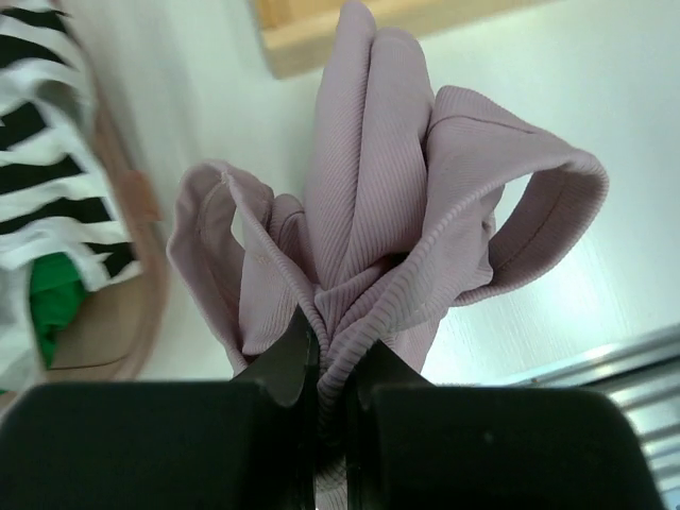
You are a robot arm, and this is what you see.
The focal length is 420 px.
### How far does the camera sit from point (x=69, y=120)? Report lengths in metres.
0.263 metres

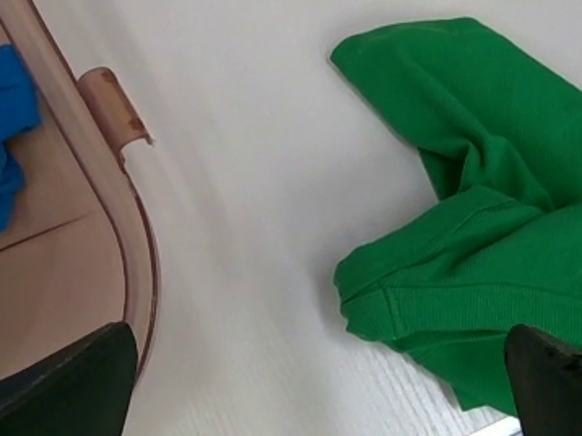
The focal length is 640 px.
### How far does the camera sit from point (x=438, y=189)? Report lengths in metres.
0.375 metres

